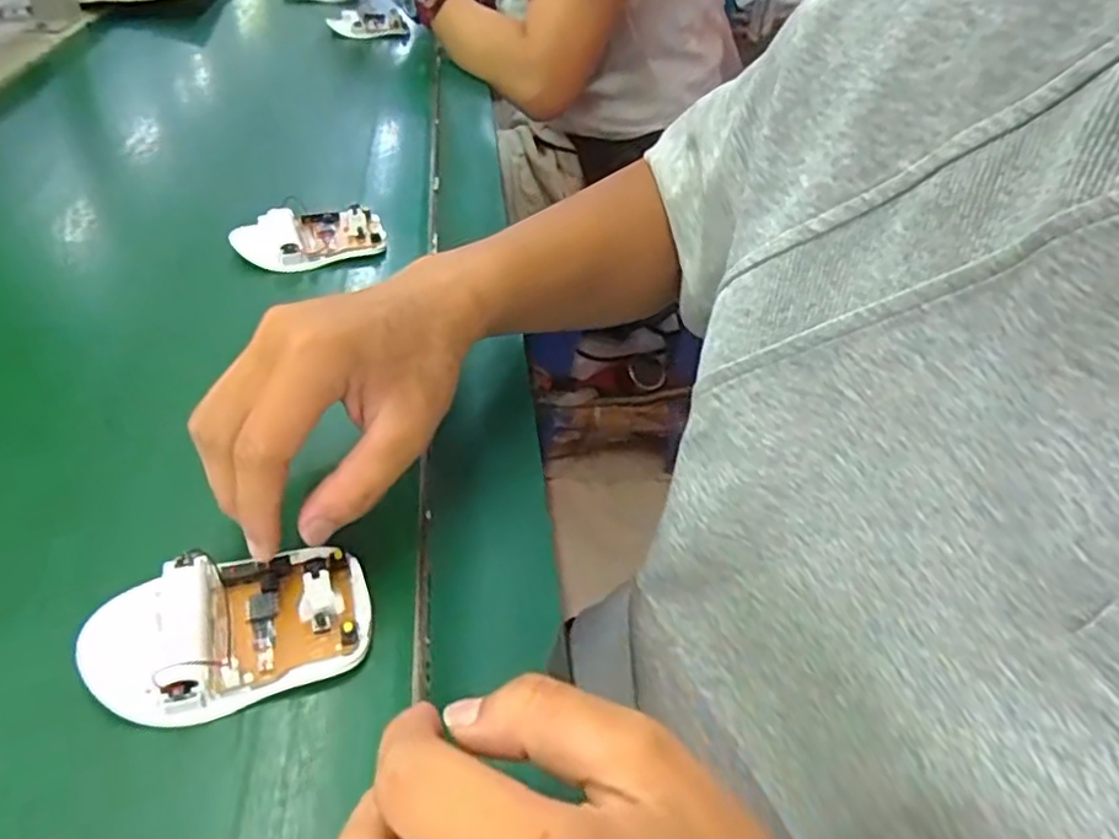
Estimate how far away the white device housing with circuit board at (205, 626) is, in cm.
26.0
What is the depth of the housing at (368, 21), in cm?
86.3
